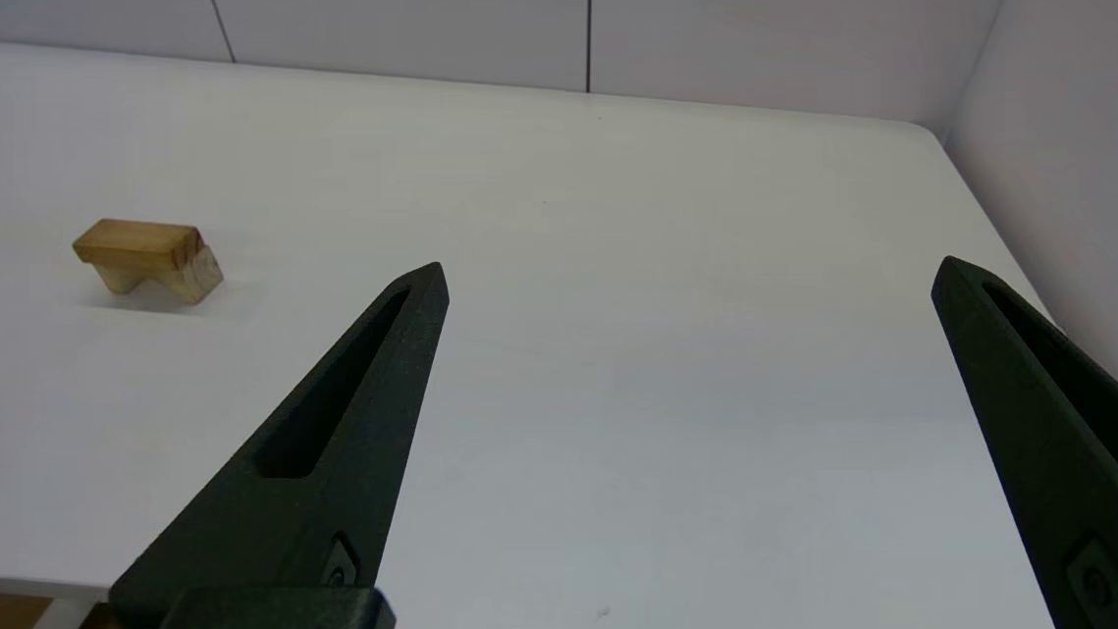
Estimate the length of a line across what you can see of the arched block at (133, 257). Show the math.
True size ≈ 8.5 cm
Edge pixels: (74, 250), (220, 269)
Apparent size = √((220 − 74)² + (269 − 250)²) = 147 px
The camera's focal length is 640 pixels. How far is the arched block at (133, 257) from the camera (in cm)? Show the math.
Distance = focal length × true size / apparent size = 640 × 8.5 / 147 = 37.0 cm
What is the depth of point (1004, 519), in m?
0.32
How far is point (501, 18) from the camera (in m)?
0.61
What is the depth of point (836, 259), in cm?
48.6
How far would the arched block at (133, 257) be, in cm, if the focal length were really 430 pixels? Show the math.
Distance = focal length × true size / apparent size = 430 × 8.5 / 147 = 24.9 cm
